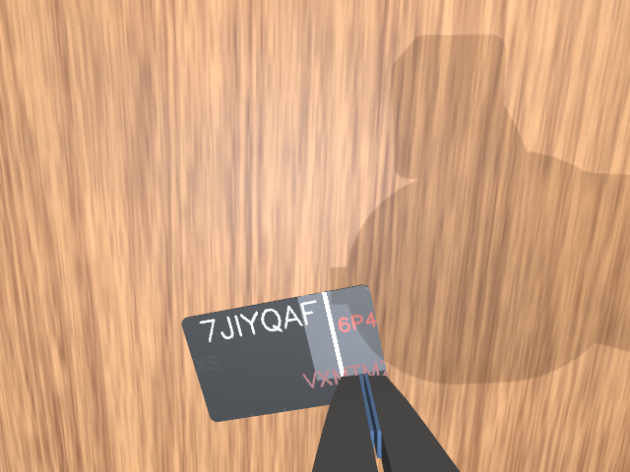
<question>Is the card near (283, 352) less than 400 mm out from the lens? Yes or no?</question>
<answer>yes</answer>
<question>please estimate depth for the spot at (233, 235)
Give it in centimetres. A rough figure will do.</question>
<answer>16 cm</answer>
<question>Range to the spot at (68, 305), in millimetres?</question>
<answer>175 mm</answer>
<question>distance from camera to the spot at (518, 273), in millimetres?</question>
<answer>159 mm</answer>
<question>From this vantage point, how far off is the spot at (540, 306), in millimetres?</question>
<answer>161 mm</answer>
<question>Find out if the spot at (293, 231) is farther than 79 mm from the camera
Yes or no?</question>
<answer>yes</answer>
